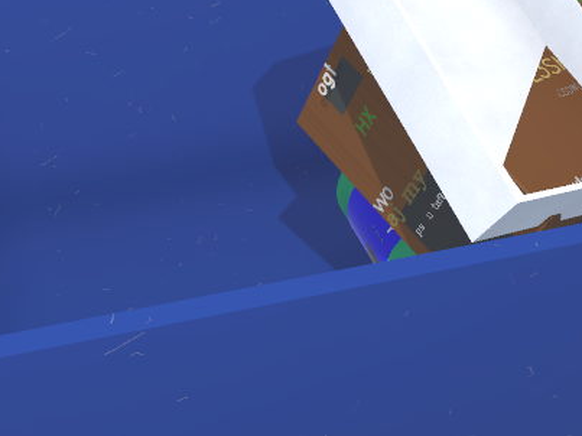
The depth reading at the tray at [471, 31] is 390 millimetres.
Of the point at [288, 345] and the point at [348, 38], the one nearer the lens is the point at [288, 345].
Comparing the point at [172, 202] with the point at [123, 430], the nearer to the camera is the point at [123, 430].
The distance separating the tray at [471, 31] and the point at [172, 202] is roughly 219 millimetres.
